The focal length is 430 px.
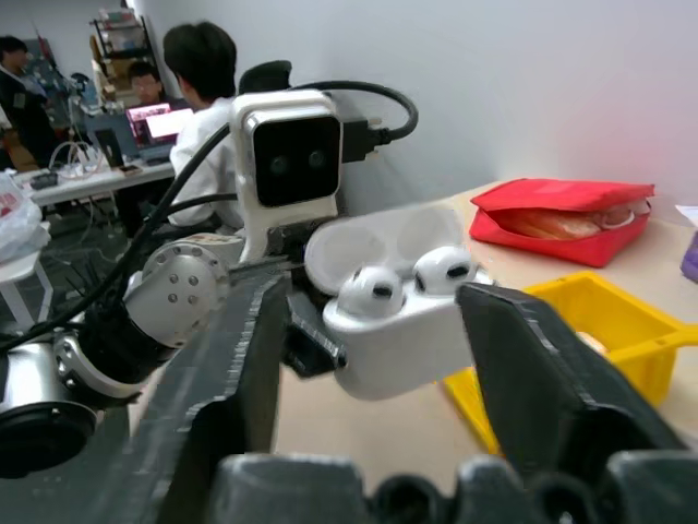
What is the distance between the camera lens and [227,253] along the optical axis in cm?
25.7

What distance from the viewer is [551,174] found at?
0.83 meters

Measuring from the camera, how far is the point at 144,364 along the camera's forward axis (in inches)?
11.04

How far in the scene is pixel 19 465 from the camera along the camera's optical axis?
0.27m

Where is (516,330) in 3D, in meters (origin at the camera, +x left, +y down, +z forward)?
(-0.030, 0.012, 0.075)

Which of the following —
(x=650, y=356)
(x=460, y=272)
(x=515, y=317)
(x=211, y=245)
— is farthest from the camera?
(x=650, y=356)

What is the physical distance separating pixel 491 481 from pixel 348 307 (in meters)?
0.10

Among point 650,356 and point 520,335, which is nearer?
point 520,335

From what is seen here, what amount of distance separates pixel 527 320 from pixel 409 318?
0.07 meters

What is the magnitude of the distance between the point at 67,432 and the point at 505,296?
295 millimetres

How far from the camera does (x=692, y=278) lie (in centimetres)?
51.8

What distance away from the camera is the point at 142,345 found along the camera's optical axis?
27.2 centimetres

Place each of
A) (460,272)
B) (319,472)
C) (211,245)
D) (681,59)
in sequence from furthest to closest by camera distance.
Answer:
1. (681,59)
2. (211,245)
3. (460,272)
4. (319,472)

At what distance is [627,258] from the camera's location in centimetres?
59.4

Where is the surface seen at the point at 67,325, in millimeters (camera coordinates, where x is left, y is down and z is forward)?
(178, 43, 276)

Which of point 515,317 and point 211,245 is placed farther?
point 211,245

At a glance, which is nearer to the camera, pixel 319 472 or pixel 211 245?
pixel 319 472

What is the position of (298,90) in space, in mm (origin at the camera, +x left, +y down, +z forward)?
(21, -81, 207)

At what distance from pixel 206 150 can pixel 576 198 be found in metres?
0.56

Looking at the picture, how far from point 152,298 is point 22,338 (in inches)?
4.09

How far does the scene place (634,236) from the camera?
61.8 cm

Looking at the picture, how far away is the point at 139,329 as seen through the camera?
26.7 cm

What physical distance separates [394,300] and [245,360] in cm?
8.7
